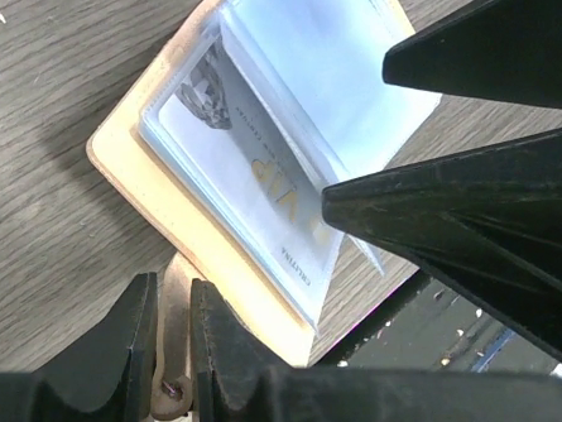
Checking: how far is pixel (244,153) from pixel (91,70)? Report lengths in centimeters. 5.9 cm
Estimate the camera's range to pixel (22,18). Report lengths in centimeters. 15.5 cm
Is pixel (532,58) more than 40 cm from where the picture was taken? no
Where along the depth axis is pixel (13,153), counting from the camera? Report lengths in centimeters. 15.5 cm
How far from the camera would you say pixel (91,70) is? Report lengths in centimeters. 16.9 cm
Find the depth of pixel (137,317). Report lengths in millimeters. 107 mm
